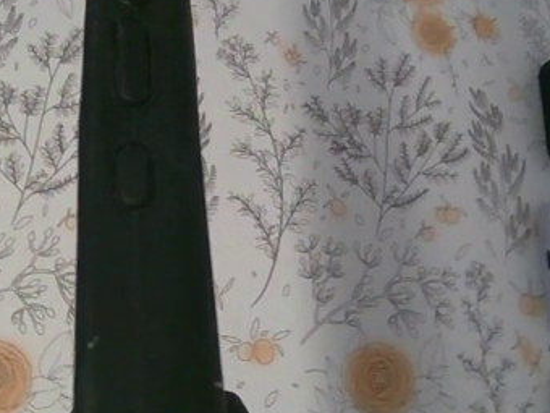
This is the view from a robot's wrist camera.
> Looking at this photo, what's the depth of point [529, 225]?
45 cm
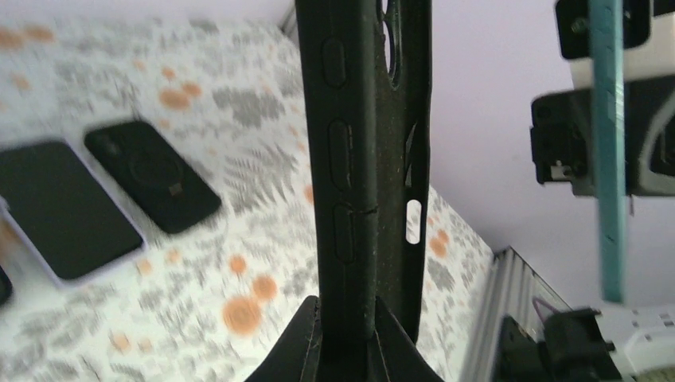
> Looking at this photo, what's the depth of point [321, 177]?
6 cm
